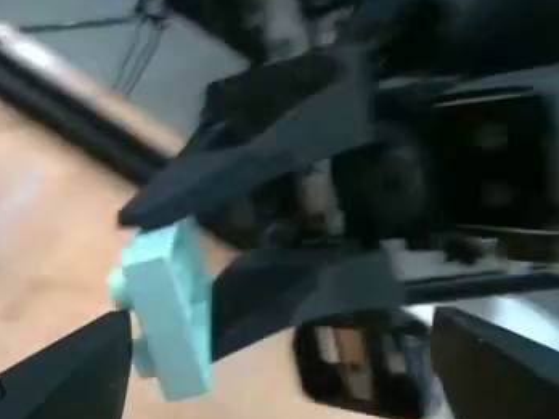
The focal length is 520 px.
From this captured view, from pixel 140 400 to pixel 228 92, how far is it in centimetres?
21.6

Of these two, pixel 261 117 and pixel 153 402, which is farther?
pixel 153 402

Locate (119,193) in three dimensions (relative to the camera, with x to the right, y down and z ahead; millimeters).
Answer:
(-150, -15, 476)

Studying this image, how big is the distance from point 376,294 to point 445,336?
0.063m

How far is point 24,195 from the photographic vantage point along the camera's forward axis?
1.289 ft

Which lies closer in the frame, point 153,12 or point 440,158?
point 440,158

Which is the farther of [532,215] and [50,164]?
[50,164]

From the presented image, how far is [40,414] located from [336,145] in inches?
4.17

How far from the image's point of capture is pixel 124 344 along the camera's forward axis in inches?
3.81

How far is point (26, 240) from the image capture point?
1.156 ft

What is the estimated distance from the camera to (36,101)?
19.30 inches

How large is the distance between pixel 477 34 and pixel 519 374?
155 mm

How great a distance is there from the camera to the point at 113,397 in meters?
0.089

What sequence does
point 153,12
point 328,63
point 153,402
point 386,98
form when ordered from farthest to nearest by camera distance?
1. point 153,12
2. point 153,402
3. point 386,98
4. point 328,63

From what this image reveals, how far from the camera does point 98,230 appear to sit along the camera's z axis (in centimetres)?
41.3

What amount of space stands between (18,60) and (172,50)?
3044 millimetres

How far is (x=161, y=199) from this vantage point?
0.391 ft

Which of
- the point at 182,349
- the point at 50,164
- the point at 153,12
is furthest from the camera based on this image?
the point at 153,12

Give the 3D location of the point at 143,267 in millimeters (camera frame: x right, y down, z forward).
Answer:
(-28, 12, 103)

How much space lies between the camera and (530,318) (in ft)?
1.604

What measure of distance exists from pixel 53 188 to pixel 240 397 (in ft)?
0.755

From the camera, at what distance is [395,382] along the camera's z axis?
0.191 m

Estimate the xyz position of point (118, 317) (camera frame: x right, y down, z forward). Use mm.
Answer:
(-31, 21, 98)
